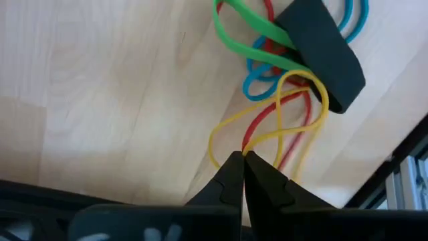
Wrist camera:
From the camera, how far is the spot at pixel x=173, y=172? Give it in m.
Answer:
0.142 m.
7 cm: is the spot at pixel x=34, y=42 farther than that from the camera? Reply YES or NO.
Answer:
YES.
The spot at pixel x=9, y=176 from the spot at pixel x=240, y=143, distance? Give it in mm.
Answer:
140 mm.
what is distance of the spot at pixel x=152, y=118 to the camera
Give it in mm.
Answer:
123 mm.
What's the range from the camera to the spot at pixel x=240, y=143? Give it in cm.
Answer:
13.7 cm.
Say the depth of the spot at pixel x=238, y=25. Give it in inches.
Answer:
4.2 in.
